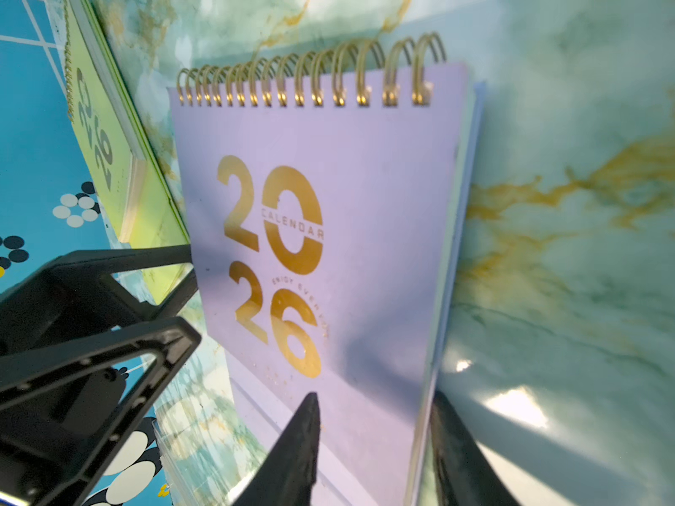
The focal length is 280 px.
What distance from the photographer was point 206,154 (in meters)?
0.137

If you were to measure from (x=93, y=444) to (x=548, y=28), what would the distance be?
20.0 centimetres

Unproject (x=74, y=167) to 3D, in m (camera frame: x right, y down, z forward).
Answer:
(-0.370, -0.114, 0.442)

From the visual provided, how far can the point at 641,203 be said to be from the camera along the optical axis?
0.161 ft

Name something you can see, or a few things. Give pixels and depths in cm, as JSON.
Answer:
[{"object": "yellow-green calendar", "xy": [99, 145], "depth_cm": 27.8}, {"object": "cover", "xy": [340, 197], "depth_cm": 8.6}]

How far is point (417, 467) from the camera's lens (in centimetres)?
9.5

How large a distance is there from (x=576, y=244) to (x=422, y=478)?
0.091 meters

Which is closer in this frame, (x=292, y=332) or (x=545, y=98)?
(x=545, y=98)

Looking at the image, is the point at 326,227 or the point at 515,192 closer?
the point at 515,192

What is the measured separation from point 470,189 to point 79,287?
0.713 feet

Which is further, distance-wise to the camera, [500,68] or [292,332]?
[292,332]

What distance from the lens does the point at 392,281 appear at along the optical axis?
0.080 meters

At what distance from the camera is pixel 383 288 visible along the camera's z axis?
8.3 cm

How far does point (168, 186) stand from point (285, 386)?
164 millimetres

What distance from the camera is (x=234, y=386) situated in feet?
0.720

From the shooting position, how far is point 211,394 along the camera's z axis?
279mm

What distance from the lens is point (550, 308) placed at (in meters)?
0.064

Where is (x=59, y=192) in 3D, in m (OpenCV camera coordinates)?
(-0.387, -0.080, 0.441)
